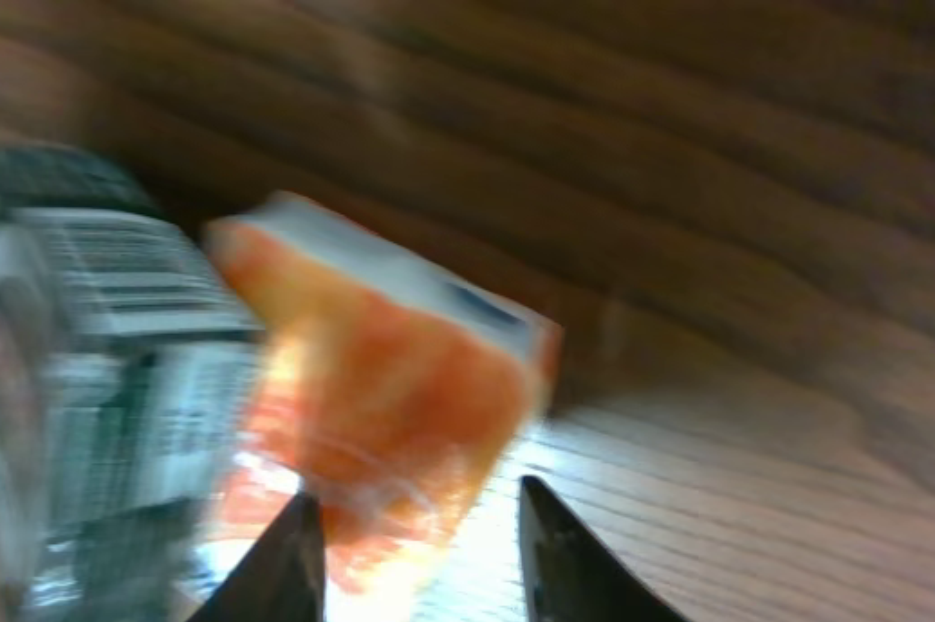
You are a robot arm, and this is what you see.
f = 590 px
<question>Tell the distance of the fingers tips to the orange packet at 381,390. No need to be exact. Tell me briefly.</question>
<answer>The distance separating the orange packet at 381,390 from the fingertips is 3 cm.</answer>
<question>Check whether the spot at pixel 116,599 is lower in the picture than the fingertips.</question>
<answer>Yes.</answer>
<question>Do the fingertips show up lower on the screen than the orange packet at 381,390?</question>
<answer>Yes.</answer>
